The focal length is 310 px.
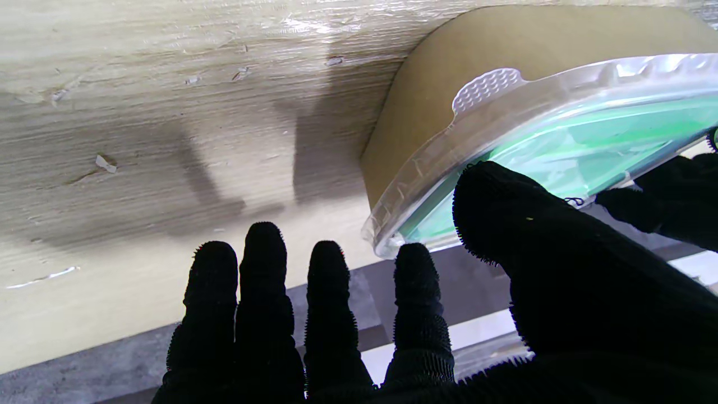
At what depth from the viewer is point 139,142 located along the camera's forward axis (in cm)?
9.9

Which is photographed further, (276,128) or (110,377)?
(110,377)

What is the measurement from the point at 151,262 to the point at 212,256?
108mm

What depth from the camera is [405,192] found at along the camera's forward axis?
3.83 inches

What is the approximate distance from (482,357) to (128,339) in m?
0.420

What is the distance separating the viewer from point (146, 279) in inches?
8.30

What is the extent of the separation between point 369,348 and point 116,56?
14.53 inches

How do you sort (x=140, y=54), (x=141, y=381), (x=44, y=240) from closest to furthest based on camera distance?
(x=140, y=54)
(x=44, y=240)
(x=141, y=381)

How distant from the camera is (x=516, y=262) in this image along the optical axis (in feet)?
0.223

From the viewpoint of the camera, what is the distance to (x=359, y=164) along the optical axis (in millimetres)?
157

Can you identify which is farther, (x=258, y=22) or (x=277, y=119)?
(x=277, y=119)

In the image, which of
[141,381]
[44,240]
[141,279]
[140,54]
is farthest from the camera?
[141,381]

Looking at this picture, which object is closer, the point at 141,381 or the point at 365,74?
the point at 365,74

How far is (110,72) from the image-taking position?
7.6 cm

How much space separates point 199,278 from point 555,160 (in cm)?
13.8

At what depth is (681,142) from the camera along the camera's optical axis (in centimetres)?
12.7

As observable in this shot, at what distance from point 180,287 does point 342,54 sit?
237 mm

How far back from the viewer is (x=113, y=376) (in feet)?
1.108

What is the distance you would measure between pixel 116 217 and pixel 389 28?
0.441 ft

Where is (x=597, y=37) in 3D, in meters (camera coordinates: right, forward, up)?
(0.078, 0.094, 0.052)

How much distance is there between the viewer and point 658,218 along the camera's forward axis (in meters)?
0.178

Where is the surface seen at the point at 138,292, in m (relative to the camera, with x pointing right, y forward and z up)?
(-0.158, 0.230, -0.066)

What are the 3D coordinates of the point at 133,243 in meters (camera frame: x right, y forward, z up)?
(-0.112, 0.160, -0.021)
